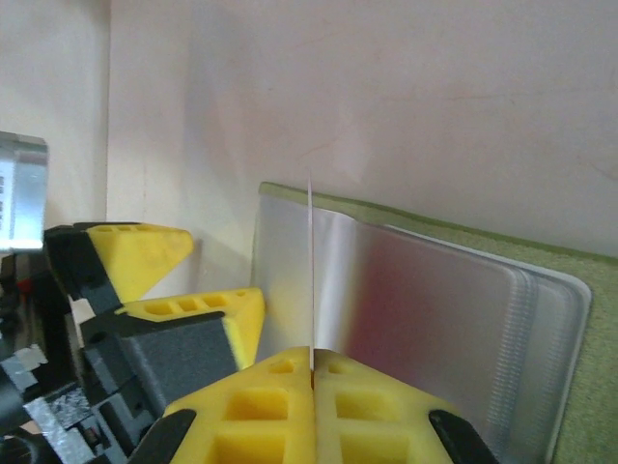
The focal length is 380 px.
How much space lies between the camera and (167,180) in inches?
12.57

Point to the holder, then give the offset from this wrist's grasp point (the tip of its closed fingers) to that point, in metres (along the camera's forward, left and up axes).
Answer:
[435,227], offset (0.021, -0.038, 0.035)

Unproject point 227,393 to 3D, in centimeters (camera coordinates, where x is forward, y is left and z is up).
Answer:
(7.0, 1.5, -3.0)

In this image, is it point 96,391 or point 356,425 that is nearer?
point 356,425

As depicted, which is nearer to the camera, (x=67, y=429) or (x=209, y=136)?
(x=67, y=429)

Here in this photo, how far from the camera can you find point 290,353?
8.7 centimetres

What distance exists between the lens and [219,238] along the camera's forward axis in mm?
238

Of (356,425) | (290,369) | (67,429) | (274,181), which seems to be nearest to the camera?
(356,425)

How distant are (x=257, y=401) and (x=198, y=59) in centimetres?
25.2

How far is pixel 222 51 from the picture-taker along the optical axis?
9.11 inches

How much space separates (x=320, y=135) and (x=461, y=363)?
0.101 metres

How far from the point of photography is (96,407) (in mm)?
126

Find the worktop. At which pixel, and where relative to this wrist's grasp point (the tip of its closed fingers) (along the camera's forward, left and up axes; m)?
[386,87], offset (0.036, -0.026, 0.083)

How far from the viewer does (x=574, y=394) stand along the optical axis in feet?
0.284

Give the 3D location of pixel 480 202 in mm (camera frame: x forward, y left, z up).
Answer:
(104, -48, 8)

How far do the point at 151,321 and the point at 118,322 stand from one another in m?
0.011

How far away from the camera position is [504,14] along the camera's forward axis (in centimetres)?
9.8

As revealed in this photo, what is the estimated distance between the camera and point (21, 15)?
48.0 centimetres

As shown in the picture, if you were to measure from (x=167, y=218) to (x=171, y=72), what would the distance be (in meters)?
0.120
